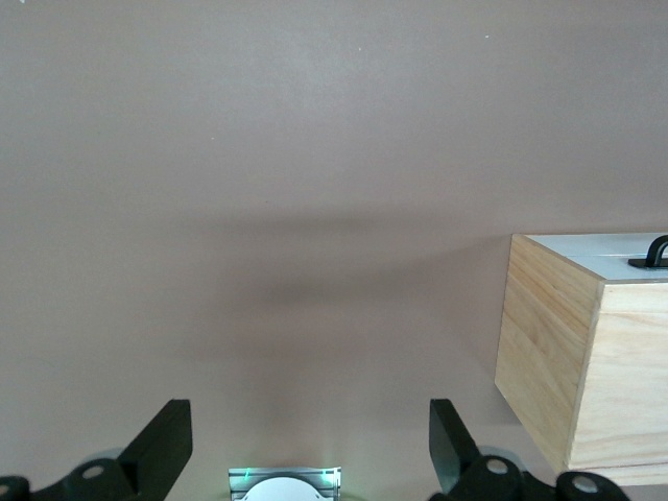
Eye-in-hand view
1. whats closer to the camera pixel 334,244 or pixel 557,355
Pixel 557,355.
2. Please tell me the depth of pixel 572,263 as seen from the camera. Roughly is fine.
46 cm.
3. Pixel 374,415 is how far from the camera? Roughly is fine.
68 cm.
4. Pixel 646,220: less than 40 cm from camera? Yes or no?
No.
5. How far away from the viewer does pixel 139,100 sit? Roughly is fine.
52 cm.
